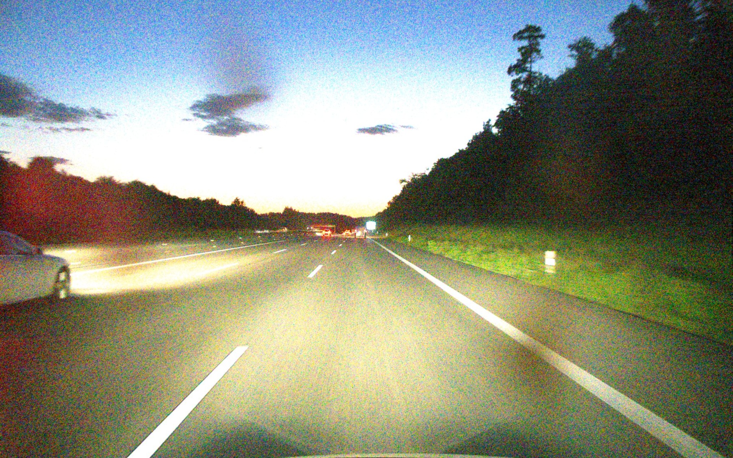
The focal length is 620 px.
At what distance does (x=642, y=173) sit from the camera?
26517 mm

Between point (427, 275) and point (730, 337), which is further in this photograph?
point (427, 275)

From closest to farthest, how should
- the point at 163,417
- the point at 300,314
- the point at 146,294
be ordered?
1. the point at 163,417
2. the point at 300,314
3. the point at 146,294

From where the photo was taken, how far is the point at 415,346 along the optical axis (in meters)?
8.13

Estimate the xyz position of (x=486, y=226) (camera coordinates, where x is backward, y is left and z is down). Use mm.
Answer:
(-48800, -9039, 85)

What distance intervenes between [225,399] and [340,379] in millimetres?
1261

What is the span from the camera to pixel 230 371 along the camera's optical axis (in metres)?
6.54

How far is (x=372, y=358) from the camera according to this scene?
289 inches

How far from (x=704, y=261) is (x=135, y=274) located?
16529mm

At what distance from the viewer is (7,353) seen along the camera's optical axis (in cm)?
736

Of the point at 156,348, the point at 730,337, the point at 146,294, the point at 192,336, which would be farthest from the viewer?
the point at 146,294

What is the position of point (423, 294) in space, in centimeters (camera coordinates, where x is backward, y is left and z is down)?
(-1476, -123, 157)

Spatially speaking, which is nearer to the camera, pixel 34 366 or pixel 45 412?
pixel 45 412

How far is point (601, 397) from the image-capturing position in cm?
575

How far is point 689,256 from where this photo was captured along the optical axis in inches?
719

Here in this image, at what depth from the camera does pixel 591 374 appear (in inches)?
264

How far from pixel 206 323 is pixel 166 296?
3947 mm

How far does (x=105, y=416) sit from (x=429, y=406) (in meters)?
2.70

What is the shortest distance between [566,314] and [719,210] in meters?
11.6

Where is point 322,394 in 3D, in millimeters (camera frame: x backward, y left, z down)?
(-5837, 478, 1527)

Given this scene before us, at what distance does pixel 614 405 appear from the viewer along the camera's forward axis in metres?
5.56

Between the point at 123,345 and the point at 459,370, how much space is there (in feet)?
14.0

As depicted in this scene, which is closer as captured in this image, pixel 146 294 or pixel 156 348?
pixel 156 348
